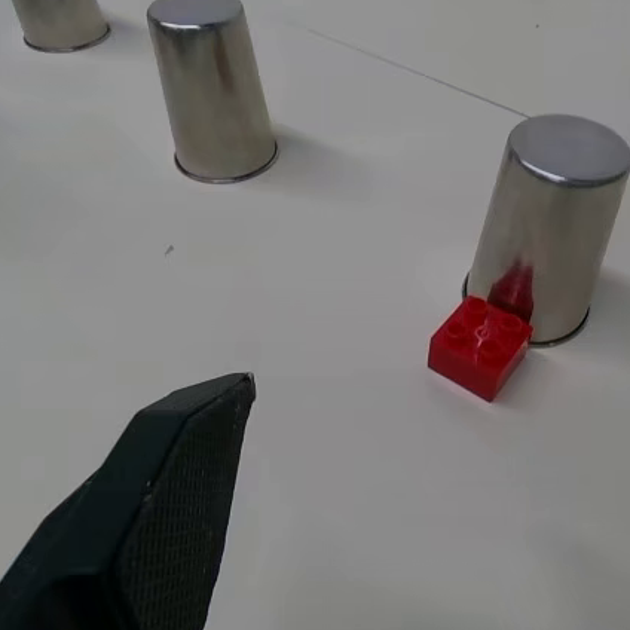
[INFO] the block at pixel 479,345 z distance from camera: 21.3 cm
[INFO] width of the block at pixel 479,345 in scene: 3.0 cm
